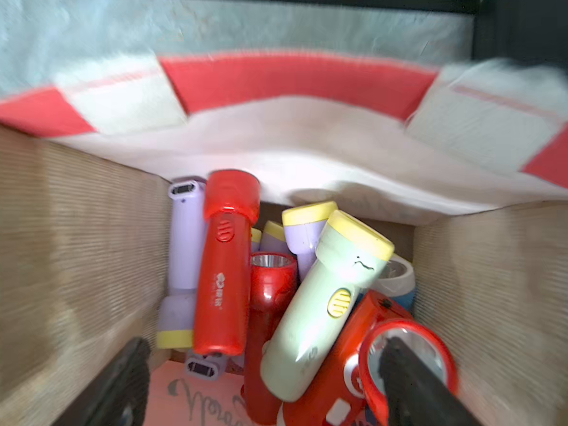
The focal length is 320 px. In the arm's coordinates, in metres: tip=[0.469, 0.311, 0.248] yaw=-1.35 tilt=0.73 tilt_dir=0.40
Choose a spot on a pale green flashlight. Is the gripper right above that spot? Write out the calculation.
Pale green flashlight: at (327, 302)
Where the gripper would land: (288, 301)
Gap right in the image: about 0.027 m
Gap up in the image: about 0.001 m
Image right, in the arm's axes = (cos(yaw), sin(yaw)) = (cos(-1.35), sin(-1.35)) = (0.219, -0.976)
Image up, in the arm's axes = (-sin(yaw), cos(yaw)) = (0.976, 0.219)
Move = gap right * image right + gap up * image up = 0.027 * (0.219, -0.976) + 0.001 * (0.976, 0.219) = (0.007, -0.026) m
Target = tip + move = (0.469, 0.311) + (0.007, -0.026) = (0.476, 0.285) m
Distance to move = sqrt(0.007^2 + (-0.026)^2) = 0.027 m
Lined up (within 0.02 m)? 0.027 >= 0.02, so no
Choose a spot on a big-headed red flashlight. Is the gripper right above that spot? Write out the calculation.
Big-headed red flashlight: at (338, 391)
Where the gripper would land: (288, 301)
Gap right in the image: about 0.031 m
Gap up in the image: about -0.051 m
Image right, in the arm's axes = (cos(yaw), sin(yaw)) = (cos(-1.35), sin(-1.35)) = (0.219, -0.976)
Image up, in the arm's axes = (-sin(yaw), cos(yaw)) = (0.976, 0.219)
Move = gap right * image right + gap up * image up = 0.031 * (0.219, -0.976) + (-0.051) * (0.976, 0.219) = (-0.043, -0.041) m
Target = tip + move = (0.469, 0.311) + (-0.043, -0.041) = (0.426, 0.270) m
Distance to move = sqrt((-0.043)^2 + (-0.041)^2) = 0.059 m
Lined up (within 0.02 m)? 0.059 >= 0.02, so no
